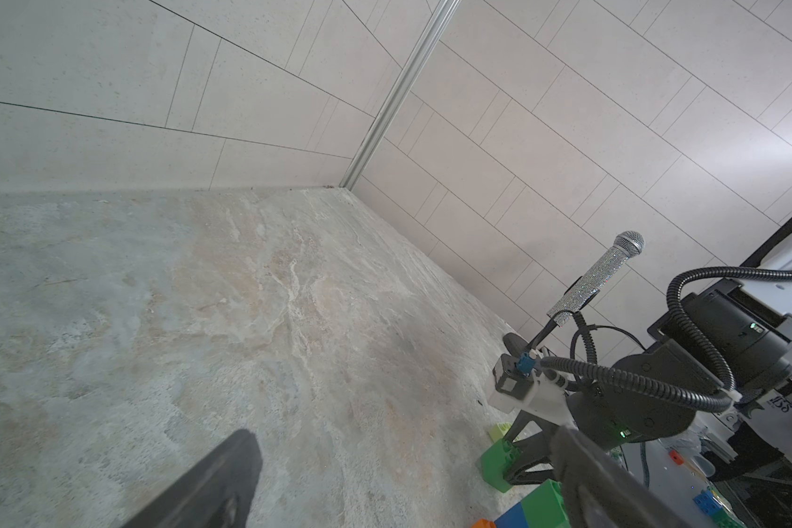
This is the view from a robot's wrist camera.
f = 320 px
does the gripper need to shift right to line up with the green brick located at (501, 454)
yes
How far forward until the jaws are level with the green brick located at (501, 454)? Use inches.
6.4 in in the pointing direction.
